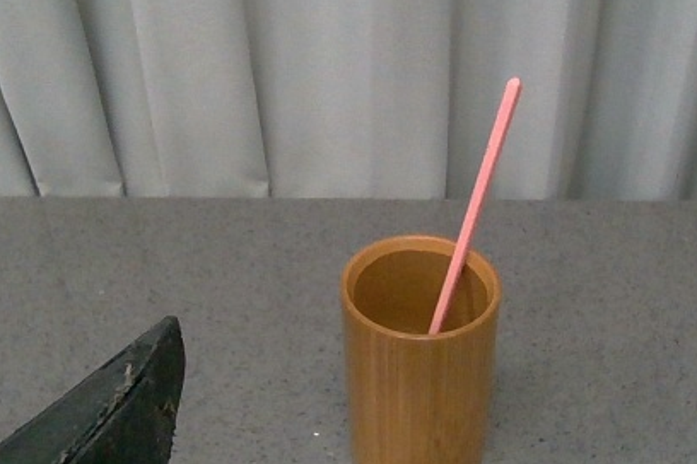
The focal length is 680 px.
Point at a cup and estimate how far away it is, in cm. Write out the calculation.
Position in the image: (417, 386)
Edge pixels: (347, 369), (492, 369)
Size in the image = 492 - 347 = 145 px
Actual size ~ 7.6 cm
Distance from the camera = focal length * actual size / size in the image = 680 * 7.6 / 145 = 35.6 cm
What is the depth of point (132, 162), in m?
0.661
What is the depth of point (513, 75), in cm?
62.3
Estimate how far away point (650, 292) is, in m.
0.540
